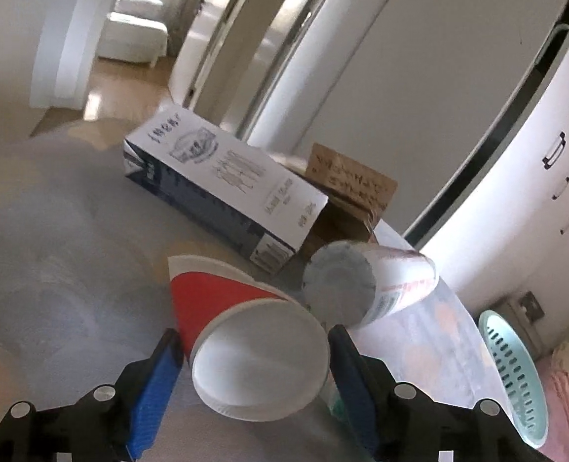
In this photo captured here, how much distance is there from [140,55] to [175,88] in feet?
3.284

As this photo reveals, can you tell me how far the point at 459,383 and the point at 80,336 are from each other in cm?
30.4

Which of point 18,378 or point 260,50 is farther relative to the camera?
point 260,50

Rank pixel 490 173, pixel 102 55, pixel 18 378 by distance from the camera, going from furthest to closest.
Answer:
pixel 102 55, pixel 490 173, pixel 18 378

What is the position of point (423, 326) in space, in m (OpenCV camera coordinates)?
(0.138, 0.090, 0.266)

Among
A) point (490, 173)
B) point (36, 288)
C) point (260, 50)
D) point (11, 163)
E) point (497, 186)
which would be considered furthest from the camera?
point (260, 50)

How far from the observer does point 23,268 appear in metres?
0.106

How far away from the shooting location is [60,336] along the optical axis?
0.327 feet

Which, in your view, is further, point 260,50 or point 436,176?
point 260,50

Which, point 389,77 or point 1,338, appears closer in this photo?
point 1,338

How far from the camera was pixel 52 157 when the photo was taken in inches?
6.42

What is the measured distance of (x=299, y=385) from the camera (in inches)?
3.80

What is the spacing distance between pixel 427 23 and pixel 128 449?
958mm

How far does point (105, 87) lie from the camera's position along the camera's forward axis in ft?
7.067

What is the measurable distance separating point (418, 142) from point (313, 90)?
1.524 ft

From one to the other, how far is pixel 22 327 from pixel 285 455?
0.135 meters

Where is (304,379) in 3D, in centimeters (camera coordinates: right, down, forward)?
(0.8, 5.1, 9.7)

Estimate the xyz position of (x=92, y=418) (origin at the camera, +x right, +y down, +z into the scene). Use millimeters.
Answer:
(-48, 47, 54)

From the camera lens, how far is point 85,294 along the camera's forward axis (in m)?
0.120

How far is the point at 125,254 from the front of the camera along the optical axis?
150mm

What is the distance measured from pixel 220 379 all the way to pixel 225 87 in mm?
2141

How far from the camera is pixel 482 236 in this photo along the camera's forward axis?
83.8 cm

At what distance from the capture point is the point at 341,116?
0.895 m
